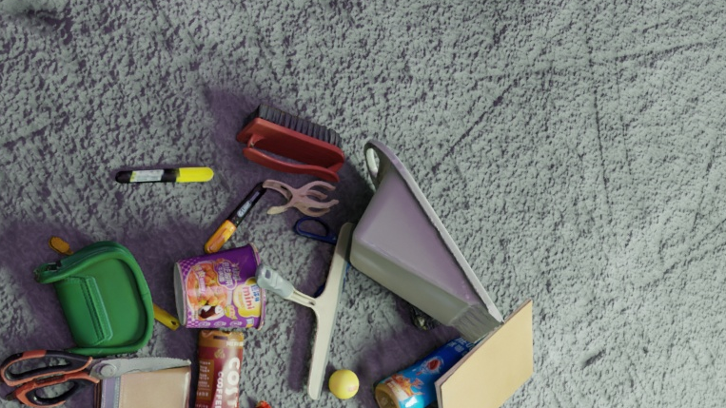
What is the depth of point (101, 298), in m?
0.99
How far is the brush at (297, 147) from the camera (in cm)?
114.6
